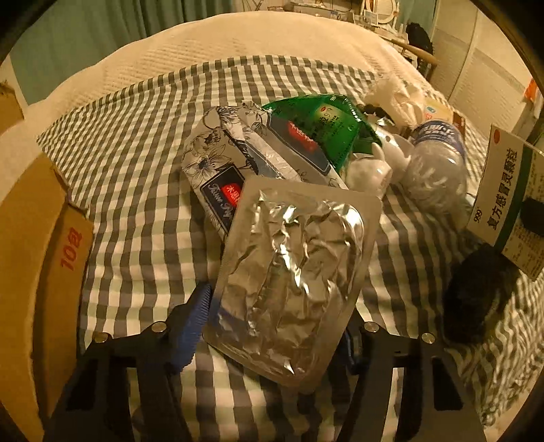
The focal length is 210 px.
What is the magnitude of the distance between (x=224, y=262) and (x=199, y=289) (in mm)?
19

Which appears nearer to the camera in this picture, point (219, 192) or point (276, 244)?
point (276, 244)

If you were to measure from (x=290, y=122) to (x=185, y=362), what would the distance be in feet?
0.415

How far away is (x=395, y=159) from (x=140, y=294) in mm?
192

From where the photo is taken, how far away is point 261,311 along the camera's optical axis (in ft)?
0.276

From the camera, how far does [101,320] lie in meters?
0.094

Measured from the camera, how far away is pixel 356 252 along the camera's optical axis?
0.239 ft

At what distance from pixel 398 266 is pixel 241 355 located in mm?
110

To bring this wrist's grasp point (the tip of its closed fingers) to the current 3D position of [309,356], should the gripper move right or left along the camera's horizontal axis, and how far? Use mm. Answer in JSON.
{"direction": "right", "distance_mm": 19}

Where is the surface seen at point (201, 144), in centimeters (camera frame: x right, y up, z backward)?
(-3.9, 5.5, -11.9)

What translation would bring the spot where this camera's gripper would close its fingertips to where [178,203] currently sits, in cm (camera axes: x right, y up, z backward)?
(-5.7, 5.4, -0.1)

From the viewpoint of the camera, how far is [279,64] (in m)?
0.217

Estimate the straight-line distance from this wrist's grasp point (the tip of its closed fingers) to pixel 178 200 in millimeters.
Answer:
81

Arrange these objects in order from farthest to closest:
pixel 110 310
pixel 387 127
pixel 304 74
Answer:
pixel 304 74 → pixel 387 127 → pixel 110 310

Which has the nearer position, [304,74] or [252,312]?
[252,312]

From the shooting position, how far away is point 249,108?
0.364ft

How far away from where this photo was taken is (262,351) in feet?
0.271

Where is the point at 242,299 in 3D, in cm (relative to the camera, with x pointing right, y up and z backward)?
(-0.9, -2.9, -8.8)

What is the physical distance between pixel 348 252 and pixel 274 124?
0.262ft

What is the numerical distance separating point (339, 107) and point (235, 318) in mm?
127

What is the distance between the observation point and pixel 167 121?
7.29 inches

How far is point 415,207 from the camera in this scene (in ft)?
0.454

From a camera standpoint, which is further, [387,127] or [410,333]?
[387,127]

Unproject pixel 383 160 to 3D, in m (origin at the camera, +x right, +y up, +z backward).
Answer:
(0.075, 0.046, -0.112)

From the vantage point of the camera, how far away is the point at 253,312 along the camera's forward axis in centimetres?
8.5

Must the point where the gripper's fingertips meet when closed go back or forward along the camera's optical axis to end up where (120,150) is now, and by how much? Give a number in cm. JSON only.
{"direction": "forward", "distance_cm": 3.8}

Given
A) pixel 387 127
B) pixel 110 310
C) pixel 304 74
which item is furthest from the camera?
pixel 304 74
